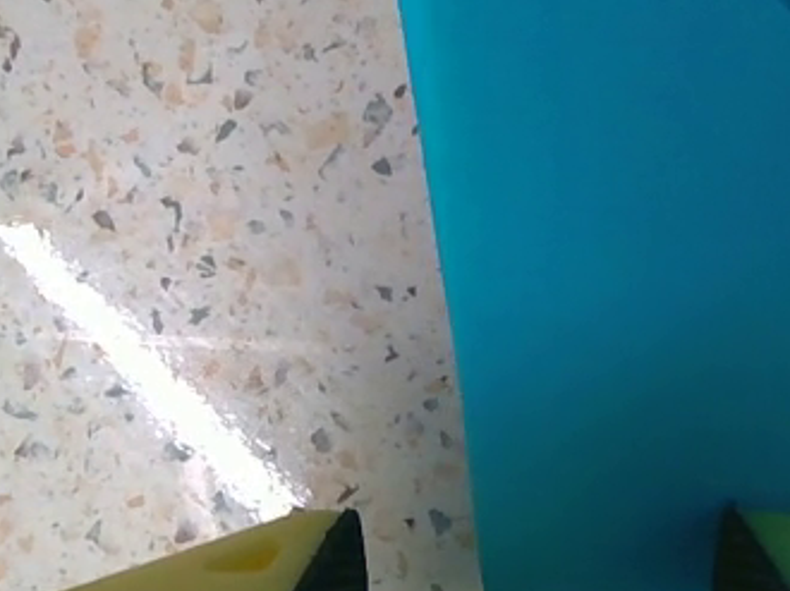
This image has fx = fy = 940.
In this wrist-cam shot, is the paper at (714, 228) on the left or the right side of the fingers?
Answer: Right, no doubt.
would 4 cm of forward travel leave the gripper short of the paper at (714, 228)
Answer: No
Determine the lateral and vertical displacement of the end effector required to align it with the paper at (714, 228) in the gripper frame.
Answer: Move 1.8 cm right and 2.9 cm up.
